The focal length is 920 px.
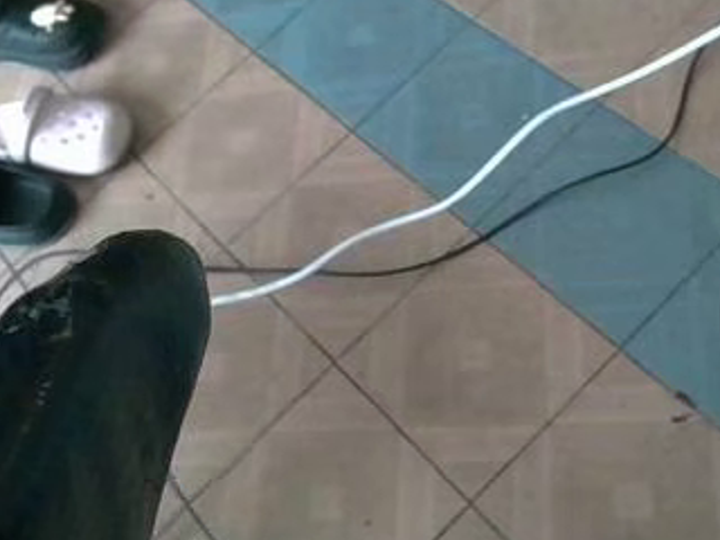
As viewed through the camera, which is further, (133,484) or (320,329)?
(320,329)

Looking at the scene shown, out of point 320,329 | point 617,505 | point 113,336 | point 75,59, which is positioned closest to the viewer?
point 113,336

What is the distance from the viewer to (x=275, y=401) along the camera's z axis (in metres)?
0.89

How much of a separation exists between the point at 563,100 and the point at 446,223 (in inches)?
7.06

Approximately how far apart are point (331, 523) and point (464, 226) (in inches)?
12.24

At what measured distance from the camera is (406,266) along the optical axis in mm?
903

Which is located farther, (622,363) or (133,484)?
(622,363)

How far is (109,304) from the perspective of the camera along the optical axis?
0.252 feet

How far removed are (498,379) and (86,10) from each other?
68.6 centimetres

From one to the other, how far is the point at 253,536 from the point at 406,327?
9.43 inches

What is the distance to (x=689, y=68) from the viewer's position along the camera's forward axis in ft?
2.92

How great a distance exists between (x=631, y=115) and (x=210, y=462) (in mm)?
538

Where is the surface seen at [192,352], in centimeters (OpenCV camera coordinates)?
(-1.9, 0.9, 10.1)

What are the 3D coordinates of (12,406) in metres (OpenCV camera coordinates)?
(-0.025, 0.010, 0.066)

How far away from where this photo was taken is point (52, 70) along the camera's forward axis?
1.12 m

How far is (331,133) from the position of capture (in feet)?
3.24

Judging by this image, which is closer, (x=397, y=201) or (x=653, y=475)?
(x=653, y=475)

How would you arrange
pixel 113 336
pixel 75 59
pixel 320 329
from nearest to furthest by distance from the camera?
pixel 113 336, pixel 320 329, pixel 75 59

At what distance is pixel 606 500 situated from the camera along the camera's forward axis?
77.1 centimetres

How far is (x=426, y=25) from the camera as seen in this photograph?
100.3 cm

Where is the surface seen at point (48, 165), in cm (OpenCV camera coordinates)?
(-35.2, -11.9, 102.7)

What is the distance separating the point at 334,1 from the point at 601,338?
515 millimetres

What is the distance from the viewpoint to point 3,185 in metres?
1.03
